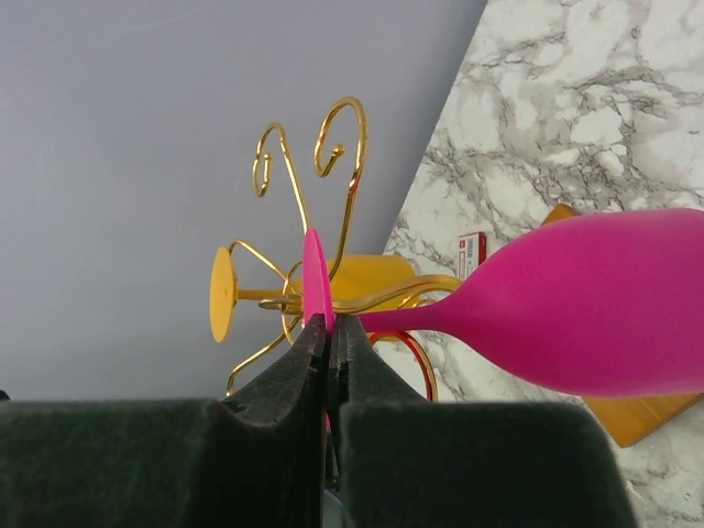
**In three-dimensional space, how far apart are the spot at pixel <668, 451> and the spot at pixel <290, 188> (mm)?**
559 mm

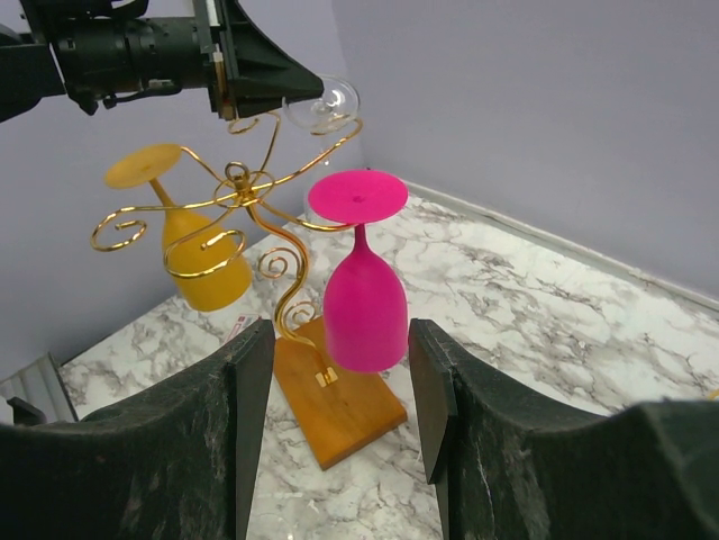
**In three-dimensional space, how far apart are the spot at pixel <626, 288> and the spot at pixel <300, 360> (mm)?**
483 mm

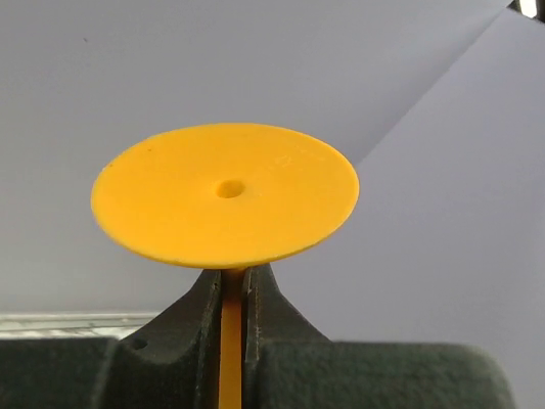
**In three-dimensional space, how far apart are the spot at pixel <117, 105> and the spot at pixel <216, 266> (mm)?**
490 mm

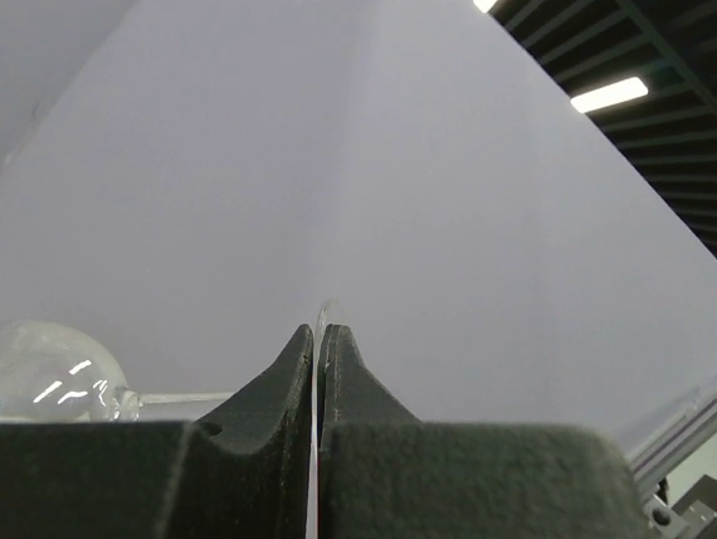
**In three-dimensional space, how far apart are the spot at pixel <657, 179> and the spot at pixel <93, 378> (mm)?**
3283 mm

